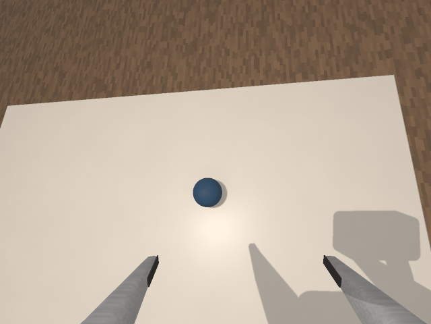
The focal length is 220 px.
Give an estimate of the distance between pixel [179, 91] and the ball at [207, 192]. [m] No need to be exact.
Straight line: 1.26 m.

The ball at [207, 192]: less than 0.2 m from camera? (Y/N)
N

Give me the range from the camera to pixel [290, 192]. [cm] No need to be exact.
32 cm.

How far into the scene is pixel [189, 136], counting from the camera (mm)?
It's about 381 mm away.

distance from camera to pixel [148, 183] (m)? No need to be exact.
Depth: 0.37 m.

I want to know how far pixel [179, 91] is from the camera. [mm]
About 1442 mm.

